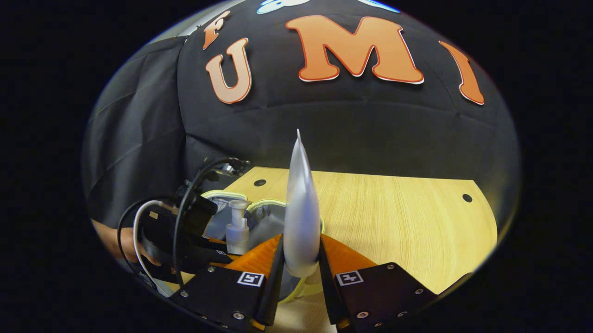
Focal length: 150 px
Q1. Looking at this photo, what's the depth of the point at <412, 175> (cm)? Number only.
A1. 41.7

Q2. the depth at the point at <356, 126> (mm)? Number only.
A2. 390

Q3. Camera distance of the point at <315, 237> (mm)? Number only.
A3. 99

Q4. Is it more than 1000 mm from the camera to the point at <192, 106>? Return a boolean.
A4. false

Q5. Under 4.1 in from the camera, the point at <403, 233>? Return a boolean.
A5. false

